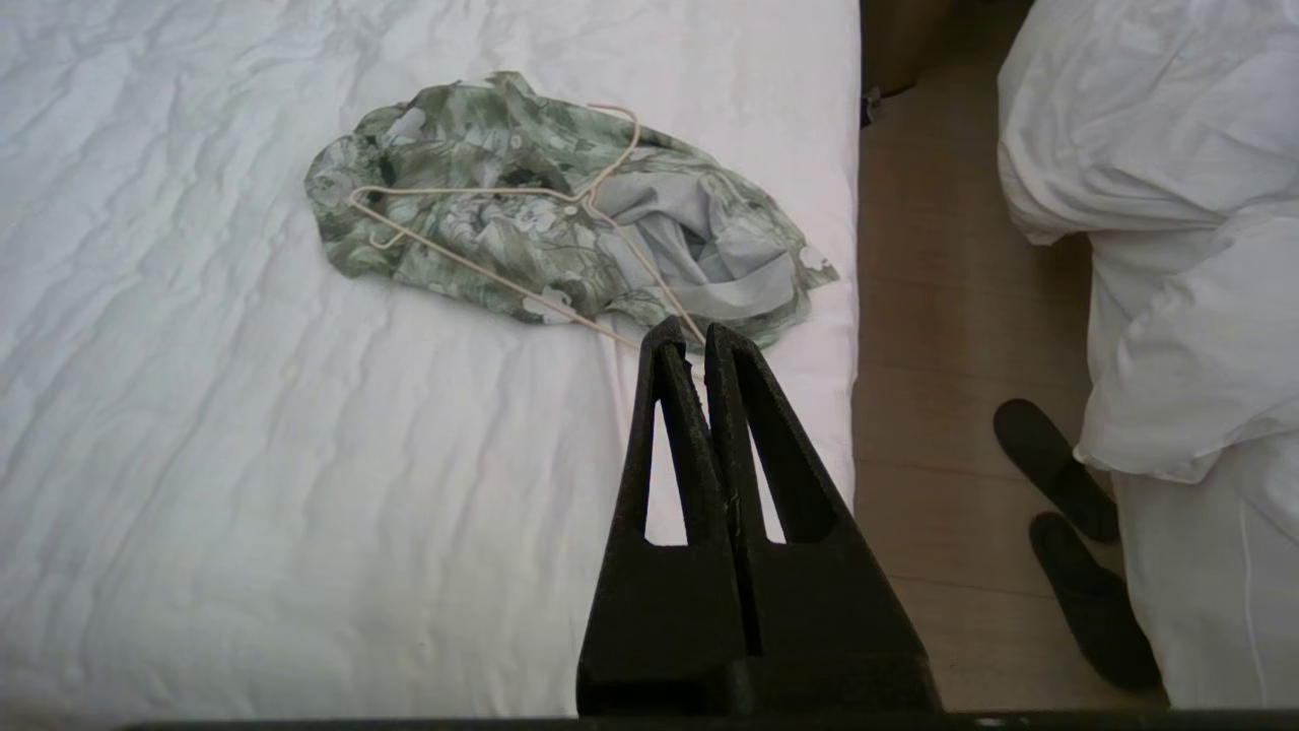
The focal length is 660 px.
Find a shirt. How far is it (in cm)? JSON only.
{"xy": [548, 214], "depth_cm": 61.7}
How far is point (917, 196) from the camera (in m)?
1.46
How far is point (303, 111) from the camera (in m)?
0.73
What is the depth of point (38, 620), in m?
0.49
